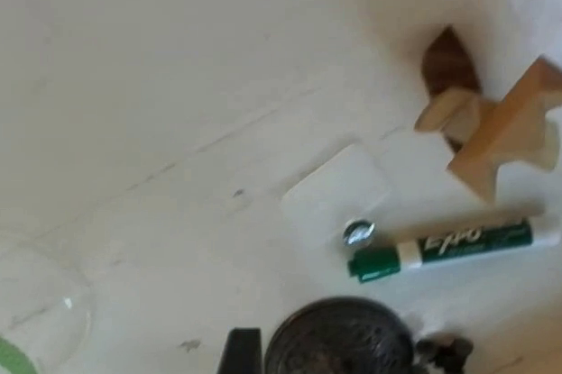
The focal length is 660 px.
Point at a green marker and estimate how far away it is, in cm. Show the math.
Location: (480, 241)
Opposite edges: (348, 268), (559, 227)
Size in the image = √((559 - 348)² + (268 - 227)²) = 215 px
True size ≈ 12.5 cm
Distance = focal length × true size / size in the image = 660 × 12.5 / 215 = 38.4 cm
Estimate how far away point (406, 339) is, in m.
0.412
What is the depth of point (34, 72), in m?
0.307
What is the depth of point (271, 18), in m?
0.311
